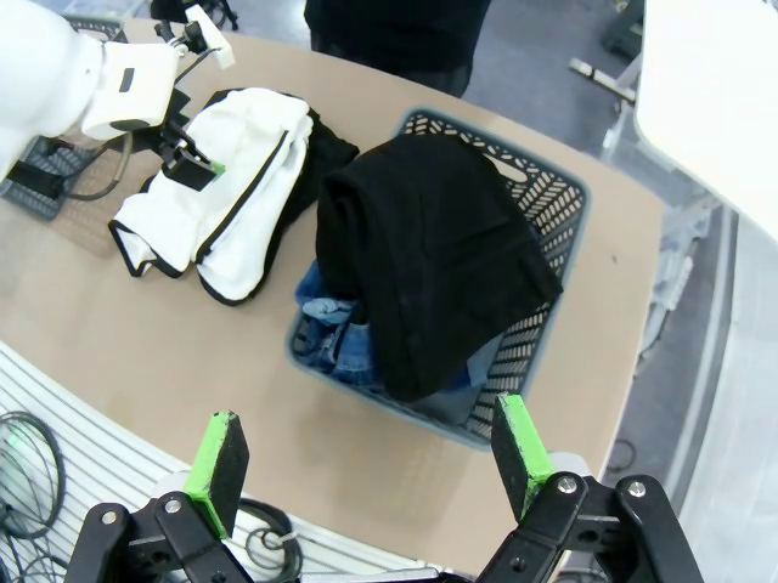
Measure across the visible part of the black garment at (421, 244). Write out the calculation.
Real span ~ 19.7 cm
Endpoints: (367, 152), (480, 345)
Span in pixels = sqrt((480 - 367)**2 + (345 - 152)**2) = 224 px
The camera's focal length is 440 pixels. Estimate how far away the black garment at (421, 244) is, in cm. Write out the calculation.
Depth = focal length * real span / span in pixels = 440 * 19.7 / 224 = 38.7 cm
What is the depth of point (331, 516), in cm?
47.3
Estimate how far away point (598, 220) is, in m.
0.572
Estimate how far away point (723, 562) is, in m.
0.929
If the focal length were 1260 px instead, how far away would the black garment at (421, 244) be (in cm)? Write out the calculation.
Depth = focal length * real span / span in pixels = 1260 * 19.7 / 224 = 110.8 cm
